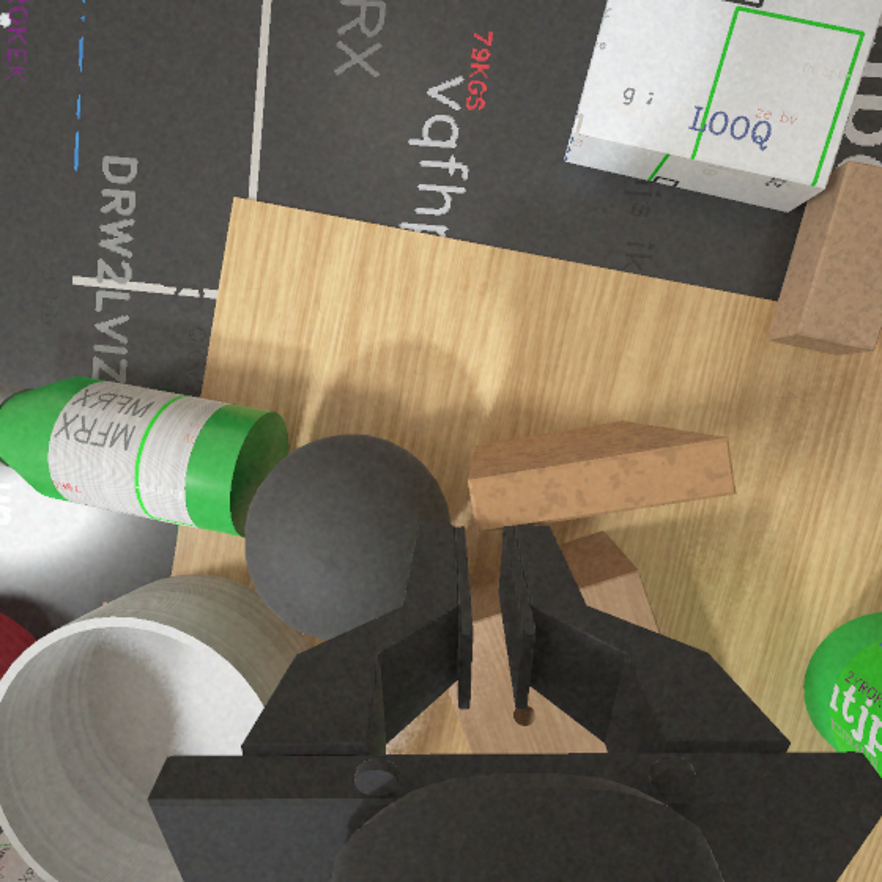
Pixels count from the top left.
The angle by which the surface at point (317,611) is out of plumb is 65°.
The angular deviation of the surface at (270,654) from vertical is 1°.
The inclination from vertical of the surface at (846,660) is 1°.
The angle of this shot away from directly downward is 7°.
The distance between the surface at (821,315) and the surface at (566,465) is 11.9 cm.
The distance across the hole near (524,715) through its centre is 0.7 cm.
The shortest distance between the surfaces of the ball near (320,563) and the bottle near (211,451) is 0.4 cm.
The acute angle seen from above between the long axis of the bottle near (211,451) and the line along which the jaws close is 10°.
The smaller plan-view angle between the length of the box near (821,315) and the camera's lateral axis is 77°.
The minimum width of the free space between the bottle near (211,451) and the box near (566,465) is 7.3 cm.
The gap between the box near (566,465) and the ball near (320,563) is 1.2 cm.
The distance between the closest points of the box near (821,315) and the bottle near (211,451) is 17.8 cm.
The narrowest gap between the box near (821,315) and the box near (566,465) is 5.8 cm.
